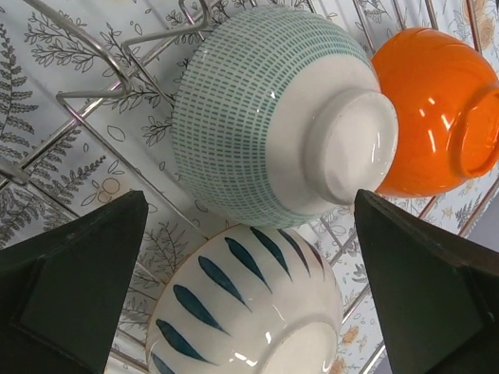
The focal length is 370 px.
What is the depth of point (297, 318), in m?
0.171
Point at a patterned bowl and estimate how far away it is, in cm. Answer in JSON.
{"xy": [250, 305], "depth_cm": 16.4}
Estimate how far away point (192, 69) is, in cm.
15.7
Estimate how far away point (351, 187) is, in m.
0.155
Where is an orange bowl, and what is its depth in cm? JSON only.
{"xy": [449, 99], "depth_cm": 20.2}
